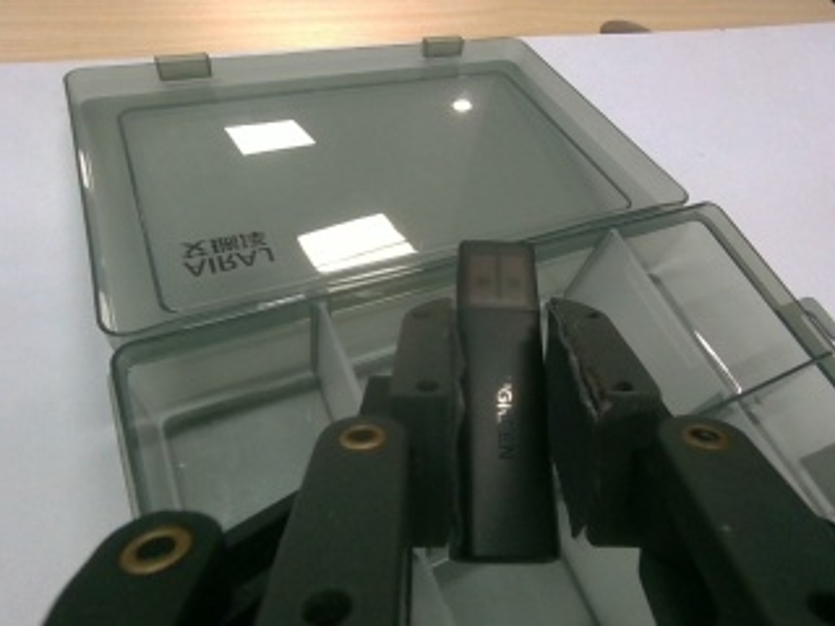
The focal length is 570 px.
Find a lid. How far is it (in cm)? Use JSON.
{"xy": [293, 176], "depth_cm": 22.0}
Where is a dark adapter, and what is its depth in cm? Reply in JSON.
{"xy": [504, 533], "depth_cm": 8.0}
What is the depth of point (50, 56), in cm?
25.5
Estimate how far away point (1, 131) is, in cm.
20.1
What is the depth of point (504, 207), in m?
0.235
